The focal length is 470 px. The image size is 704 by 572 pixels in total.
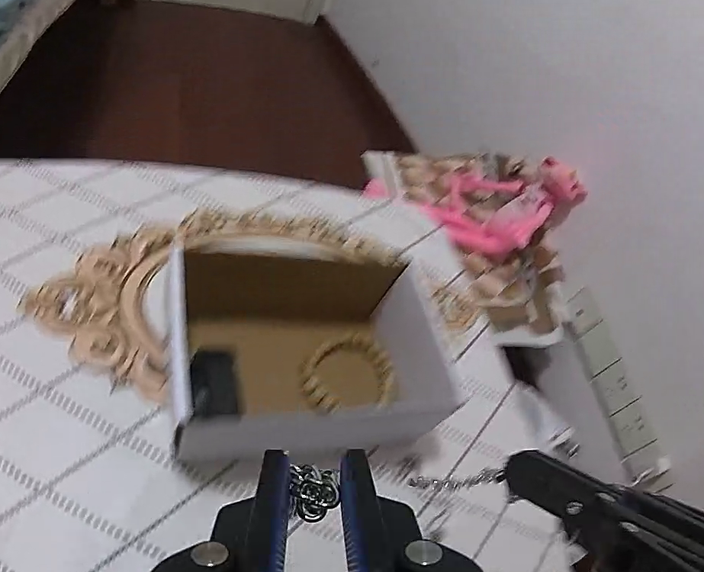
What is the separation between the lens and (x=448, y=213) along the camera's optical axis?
0.970 metres

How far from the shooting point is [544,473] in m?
0.169

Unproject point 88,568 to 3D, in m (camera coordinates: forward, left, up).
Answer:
(0.195, 0.146, -0.155)

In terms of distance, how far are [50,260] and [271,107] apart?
1311 millimetres

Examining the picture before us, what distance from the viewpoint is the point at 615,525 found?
120 mm

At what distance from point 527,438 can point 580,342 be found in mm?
603

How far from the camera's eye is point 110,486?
0.233 metres

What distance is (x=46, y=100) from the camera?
110.2 centimetres

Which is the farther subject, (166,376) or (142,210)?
(142,210)

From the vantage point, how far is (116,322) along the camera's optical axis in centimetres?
30.5

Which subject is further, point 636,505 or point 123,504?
point 123,504

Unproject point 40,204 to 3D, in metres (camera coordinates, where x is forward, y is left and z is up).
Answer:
(0.340, 0.268, 0.080)

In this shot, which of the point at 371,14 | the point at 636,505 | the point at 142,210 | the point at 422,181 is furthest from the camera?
the point at 371,14

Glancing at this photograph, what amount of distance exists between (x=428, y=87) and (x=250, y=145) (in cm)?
60.9

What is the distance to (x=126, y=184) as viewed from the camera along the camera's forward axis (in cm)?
39.4

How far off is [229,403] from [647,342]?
0.812 meters

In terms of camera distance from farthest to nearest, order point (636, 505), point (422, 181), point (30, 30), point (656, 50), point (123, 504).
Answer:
point (422, 181)
point (656, 50)
point (30, 30)
point (123, 504)
point (636, 505)

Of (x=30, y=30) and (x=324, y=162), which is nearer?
(x=30, y=30)

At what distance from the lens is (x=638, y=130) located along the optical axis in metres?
0.777

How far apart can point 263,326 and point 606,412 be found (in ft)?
2.566

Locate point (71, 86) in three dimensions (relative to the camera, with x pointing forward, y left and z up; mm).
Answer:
(1187, 856, 661)

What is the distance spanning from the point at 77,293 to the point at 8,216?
4.37 inches

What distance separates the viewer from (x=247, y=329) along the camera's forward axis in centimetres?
34.4
